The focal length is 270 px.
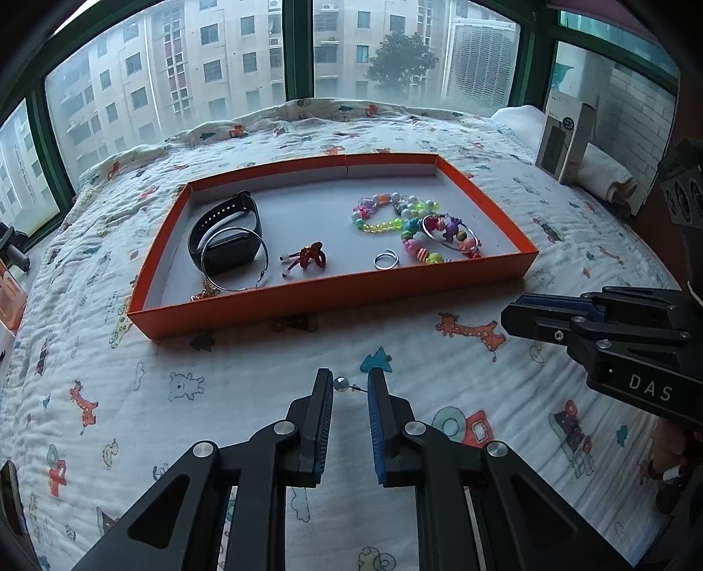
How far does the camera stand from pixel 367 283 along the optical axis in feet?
0.520

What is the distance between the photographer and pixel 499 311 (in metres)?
0.174

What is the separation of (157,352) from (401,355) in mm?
162

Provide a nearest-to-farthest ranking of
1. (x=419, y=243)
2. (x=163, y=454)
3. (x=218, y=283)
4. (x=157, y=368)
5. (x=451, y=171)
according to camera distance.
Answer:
(x=163, y=454), (x=157, y=368), (x=218, y=283), (x=419, y=243), (x=451, y=171)

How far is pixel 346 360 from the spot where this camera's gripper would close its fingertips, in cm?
2.1

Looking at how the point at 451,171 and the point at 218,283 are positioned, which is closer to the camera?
the point at 218,283

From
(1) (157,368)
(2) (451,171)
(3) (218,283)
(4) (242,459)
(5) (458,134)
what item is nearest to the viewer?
(4) (242,459)

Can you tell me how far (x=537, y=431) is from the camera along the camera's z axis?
118mm

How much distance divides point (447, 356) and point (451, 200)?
0.190 meters

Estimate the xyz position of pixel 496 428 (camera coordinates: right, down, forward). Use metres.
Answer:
(0.080, 0.068, 0.123)

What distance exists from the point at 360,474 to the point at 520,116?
775 mm

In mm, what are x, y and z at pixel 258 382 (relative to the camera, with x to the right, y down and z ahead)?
(-53, 43, 141)

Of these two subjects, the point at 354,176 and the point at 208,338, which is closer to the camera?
the point at 208,338

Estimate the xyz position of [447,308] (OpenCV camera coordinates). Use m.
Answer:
(0.065, 0.002, 0.176)

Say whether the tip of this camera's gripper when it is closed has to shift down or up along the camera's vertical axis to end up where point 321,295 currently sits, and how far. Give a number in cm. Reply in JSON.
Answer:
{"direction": "up", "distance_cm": 4.0}

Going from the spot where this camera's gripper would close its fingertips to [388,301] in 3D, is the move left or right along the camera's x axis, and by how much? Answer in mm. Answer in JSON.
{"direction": "right", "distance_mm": 24}

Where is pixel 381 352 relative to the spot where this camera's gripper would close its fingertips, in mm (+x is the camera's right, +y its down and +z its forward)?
(17, -8, 25)

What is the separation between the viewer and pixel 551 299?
0.130m

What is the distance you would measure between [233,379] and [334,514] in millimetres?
92

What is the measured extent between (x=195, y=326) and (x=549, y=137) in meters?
0.598

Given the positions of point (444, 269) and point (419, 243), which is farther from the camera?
point (419, 243)

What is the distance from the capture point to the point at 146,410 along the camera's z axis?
0.122 meters

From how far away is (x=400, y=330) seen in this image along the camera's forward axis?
0.165 meters

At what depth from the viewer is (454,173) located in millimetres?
265

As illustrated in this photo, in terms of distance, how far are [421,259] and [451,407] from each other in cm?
10.9

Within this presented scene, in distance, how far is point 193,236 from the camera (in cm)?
19.8

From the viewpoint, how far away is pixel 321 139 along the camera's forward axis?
1.230 feet
